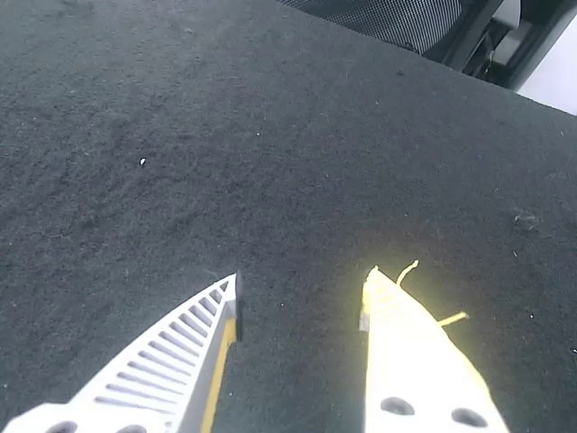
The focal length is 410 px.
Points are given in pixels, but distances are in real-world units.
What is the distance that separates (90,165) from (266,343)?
134 millimetres

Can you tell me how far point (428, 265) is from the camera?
0.232m

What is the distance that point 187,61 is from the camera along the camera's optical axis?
29.0 centimetres

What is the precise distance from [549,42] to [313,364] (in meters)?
0.593

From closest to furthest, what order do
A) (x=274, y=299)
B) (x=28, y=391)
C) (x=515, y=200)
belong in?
(x=28, y=391)
(x=274, y=299)
(x=515, y=200)

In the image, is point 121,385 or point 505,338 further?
point 505,338

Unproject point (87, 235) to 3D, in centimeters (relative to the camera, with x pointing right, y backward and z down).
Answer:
(-9.3, -20.0, 1.2)

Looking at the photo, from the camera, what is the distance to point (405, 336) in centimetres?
9.8

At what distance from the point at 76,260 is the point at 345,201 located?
14.8cm

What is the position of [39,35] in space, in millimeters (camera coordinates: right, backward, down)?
(-161, -277, -118)

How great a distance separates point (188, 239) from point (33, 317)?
74 mm

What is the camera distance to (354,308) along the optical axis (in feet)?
0.676

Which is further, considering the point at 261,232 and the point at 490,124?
the point at 490,124

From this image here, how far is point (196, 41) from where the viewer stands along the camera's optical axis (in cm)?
30.5

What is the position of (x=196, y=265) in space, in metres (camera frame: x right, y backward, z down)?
(-0.040, -0.202, 0.027)

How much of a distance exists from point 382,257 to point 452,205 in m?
0.071

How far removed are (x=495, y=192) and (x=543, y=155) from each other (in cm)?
7.2

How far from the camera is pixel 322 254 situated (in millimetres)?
220

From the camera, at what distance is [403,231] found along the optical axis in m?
0.242

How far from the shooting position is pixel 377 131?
29.0 cm

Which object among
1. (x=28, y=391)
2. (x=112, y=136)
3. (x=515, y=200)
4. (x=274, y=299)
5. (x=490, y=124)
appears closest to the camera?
(x=28, y=391)

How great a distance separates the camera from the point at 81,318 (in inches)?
6.97

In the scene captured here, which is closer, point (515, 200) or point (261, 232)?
point (261, 232)
